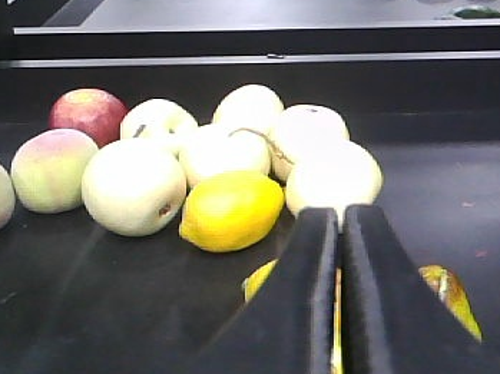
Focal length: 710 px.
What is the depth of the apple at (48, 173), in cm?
63.5
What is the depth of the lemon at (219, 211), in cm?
59.2
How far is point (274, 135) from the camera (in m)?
0.68
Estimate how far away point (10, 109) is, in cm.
83.2
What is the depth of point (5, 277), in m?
0.57
